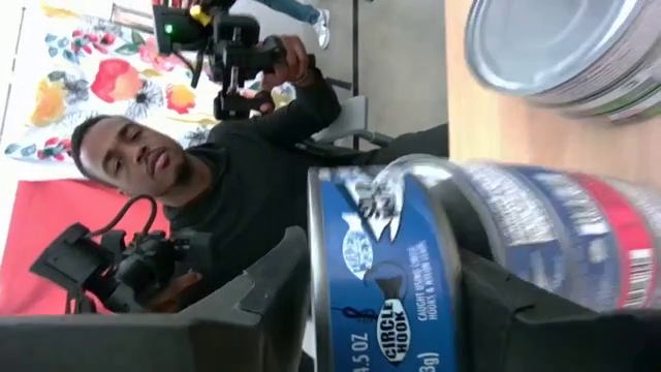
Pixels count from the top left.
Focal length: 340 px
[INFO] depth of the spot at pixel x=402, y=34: 1.762 metres.
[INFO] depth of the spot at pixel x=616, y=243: 0.122 metres.
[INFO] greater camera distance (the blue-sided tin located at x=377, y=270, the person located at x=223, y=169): The person.
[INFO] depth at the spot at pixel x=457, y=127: 0.314 metres.
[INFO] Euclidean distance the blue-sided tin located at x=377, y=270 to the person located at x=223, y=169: 0.629 metres.
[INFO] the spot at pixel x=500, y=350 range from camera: 0.063 metres.
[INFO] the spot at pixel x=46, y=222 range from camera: 1.590 metres.
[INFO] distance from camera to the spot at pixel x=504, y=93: 0.176 metres.
